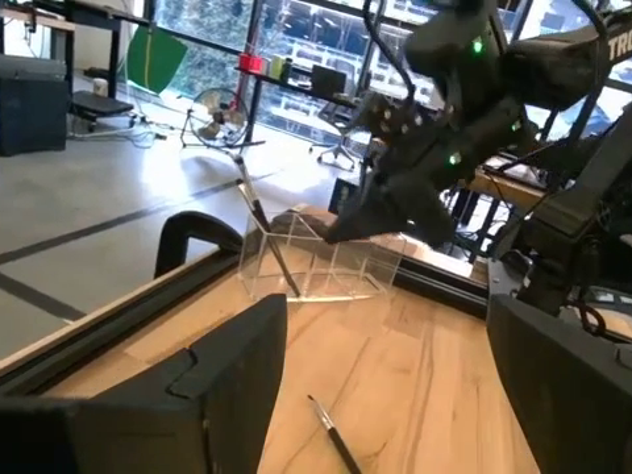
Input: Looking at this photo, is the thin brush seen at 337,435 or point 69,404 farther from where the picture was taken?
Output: The thin brush seen at 337,435
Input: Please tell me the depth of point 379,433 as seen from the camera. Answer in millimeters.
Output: 323 millimeters
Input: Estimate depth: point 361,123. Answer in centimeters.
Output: 35.5 centimeters
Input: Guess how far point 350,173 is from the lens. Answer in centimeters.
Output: 410.0 centimeters
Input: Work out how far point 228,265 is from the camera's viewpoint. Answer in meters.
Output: 0.489 meters
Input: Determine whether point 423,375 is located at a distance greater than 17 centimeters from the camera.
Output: Yes
